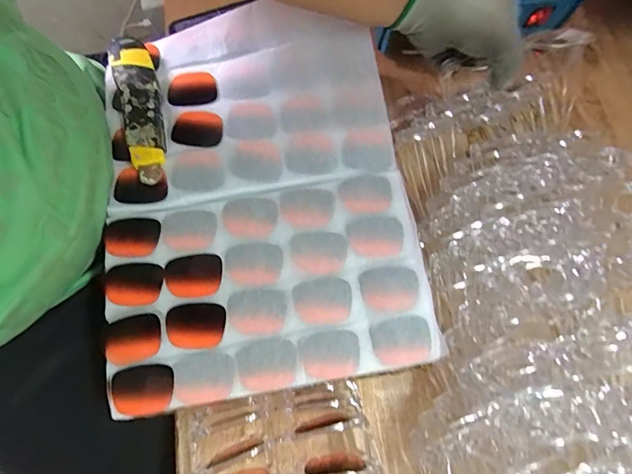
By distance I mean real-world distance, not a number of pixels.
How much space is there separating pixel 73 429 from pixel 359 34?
0.462 m

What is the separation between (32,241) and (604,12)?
27.25 inches

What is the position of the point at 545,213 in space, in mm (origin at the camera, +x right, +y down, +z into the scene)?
(211, -22, 375)

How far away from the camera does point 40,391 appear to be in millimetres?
360

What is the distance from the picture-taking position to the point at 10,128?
0.260 m

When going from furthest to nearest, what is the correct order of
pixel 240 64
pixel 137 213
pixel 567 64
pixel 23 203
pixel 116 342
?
pixel 567 64, pixel 240 64, pixel 137 213, pixel 116 342, pixel 23 203

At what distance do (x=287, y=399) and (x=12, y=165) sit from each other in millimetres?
282

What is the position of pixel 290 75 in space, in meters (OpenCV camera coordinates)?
(-0.026, -0.159, 0.386)

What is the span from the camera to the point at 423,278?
33.8 centimetres

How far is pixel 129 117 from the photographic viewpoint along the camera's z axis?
359mm

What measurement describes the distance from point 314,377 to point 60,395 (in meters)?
0.251

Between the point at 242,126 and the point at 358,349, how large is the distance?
23.2cm

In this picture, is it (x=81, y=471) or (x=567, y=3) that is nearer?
(x=81, y=471)

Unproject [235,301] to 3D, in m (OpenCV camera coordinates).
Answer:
(-0.067, 0.053, 0.323)

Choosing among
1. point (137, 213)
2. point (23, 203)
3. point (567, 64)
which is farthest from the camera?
point (567, 64)

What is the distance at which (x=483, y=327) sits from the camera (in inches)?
14.94

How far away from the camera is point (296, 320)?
0.319 meters

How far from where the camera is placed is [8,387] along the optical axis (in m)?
0.352

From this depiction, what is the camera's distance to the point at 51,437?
0.363m

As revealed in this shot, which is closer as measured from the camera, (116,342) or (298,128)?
(116,342)

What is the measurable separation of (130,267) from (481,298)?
31.5cm

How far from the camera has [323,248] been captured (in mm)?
343
